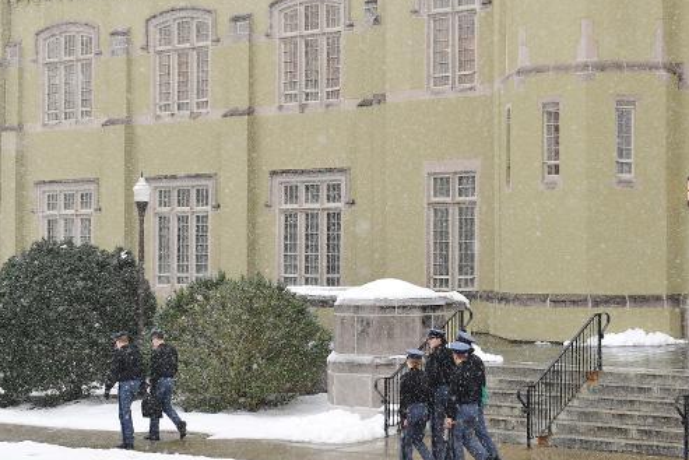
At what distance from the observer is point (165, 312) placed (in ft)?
86.3

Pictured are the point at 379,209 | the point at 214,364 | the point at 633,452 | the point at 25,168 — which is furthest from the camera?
the point at 25,168

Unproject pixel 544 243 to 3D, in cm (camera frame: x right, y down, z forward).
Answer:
(363, 26, 2572)

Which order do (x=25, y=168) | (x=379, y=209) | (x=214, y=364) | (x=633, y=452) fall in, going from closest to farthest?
(x=633, y=452) → (x=214, y=364) → (x=379, y=209) → (x=25, y=168)

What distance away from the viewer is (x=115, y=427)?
22115 mm

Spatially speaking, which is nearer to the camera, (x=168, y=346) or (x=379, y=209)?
(x=168, y=346)

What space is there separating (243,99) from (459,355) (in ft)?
60.5

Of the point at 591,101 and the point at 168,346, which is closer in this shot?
the point at 168,346

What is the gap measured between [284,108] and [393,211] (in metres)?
4.39

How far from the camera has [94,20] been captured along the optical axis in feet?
120

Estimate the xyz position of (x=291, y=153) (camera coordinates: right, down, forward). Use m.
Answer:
(-1.22, -1.78, 32.91)

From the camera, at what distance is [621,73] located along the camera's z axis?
25557mm

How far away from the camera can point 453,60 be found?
2955 centimetres

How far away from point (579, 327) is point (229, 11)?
521 inches

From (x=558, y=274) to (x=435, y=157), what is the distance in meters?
5.25

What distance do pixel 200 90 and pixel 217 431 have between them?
15201 millimetres

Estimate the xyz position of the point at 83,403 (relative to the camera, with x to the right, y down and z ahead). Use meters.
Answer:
(-4.56, 3.03, 25.23)

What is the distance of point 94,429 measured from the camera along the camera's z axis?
71.5 ft

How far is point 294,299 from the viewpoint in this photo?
78.4 ft

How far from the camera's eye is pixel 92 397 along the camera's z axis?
1006 inches

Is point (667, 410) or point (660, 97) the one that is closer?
point (667, 410)

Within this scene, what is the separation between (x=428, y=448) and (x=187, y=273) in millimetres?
17979

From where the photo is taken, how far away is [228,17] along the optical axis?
34.0 meters
